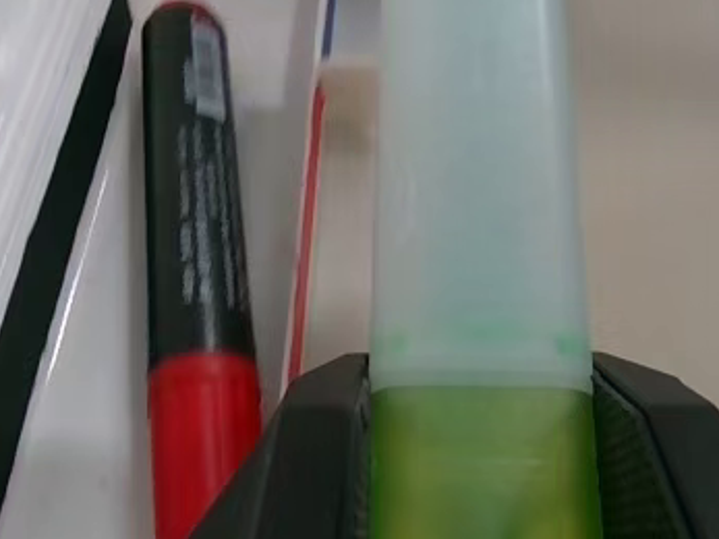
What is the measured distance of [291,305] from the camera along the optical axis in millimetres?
152

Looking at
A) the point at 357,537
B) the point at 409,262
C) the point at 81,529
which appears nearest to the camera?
the point at 357,537

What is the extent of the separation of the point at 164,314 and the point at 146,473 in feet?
0.09

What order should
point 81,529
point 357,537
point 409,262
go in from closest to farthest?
1. point 357,537
2. point 409,262
3. point 81,529

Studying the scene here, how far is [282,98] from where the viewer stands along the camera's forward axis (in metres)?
0.19

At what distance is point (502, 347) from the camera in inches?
3.45

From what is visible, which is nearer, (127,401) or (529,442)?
(529,442)

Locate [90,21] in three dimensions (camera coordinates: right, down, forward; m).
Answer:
(-0.057, -0.052, 0.181)

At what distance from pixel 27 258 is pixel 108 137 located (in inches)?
1.64

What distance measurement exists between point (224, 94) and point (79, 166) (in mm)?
33

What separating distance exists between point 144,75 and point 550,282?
11.8 cm

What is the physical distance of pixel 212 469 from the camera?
5.05 inches

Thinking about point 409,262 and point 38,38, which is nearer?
point 409,262

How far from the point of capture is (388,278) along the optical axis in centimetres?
9.5

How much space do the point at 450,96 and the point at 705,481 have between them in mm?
58

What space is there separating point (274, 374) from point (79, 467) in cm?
3.7

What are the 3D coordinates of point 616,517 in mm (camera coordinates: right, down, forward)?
(25, 24, 76)

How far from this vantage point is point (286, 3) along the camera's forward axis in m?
0.21

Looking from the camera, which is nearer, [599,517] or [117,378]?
[599,517]

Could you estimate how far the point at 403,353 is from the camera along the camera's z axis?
9.0cm

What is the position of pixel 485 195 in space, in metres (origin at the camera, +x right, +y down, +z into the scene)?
(0.015, -0.009, 0.096)

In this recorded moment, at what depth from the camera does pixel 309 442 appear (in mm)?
74

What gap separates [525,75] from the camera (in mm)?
104
